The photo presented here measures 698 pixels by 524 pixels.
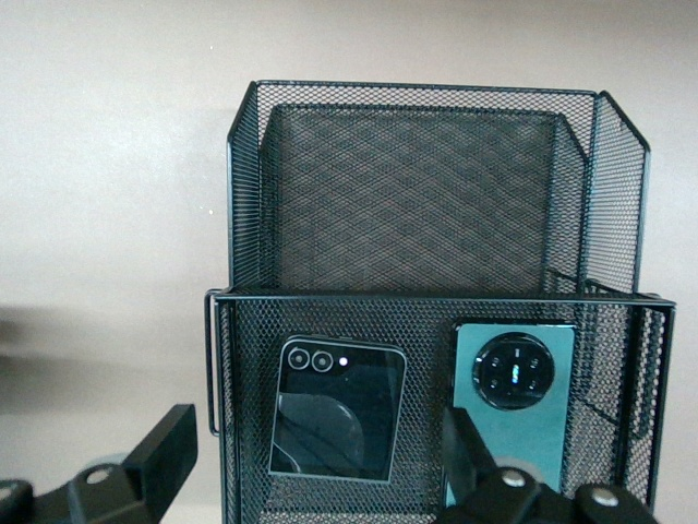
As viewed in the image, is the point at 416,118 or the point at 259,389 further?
the point at 416,118

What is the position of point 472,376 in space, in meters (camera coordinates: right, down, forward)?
(0.070, 0.065, 0.243)

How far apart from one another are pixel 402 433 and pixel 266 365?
0.305 feet

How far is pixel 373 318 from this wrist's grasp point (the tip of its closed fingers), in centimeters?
8.9

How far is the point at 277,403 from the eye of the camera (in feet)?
0.794

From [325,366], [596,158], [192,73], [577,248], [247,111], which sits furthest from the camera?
[192,73]

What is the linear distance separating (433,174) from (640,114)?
0.187m

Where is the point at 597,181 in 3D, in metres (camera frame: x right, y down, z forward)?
(0.174, -0.058, 0.296)

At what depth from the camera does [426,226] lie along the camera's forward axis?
1.220ft

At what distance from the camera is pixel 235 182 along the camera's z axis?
0.242 meters

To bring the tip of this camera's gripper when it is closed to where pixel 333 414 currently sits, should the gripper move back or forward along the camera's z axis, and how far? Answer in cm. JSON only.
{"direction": "forward", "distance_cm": 7.8}

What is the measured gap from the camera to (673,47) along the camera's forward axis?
1.170 ft

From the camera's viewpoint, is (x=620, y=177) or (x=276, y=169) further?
(x=276, y=169)

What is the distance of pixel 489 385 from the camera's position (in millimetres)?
241

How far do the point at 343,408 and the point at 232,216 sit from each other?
0.127m

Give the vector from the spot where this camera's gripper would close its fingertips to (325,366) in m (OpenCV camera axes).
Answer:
(-0.004, -0.002, 0.075)

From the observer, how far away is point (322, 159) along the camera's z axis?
36.4 centimetres

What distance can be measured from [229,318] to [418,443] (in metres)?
0.137

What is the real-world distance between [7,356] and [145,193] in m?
0.200

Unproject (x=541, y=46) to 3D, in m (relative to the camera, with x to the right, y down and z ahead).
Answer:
(0.161, -0.185, 0.356)

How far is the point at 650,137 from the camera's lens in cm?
36.5

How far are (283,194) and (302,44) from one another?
12.7cm

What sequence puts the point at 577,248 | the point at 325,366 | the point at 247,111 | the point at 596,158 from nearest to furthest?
the point at 325,366, the point at 247,111, the point at 596,158, the point at 577,248

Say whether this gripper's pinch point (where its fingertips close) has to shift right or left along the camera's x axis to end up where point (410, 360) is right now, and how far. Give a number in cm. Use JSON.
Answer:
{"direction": "right", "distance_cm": 4.6}

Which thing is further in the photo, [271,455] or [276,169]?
[276,169]

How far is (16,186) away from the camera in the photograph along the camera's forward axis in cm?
36.6

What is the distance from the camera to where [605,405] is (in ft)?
0.903
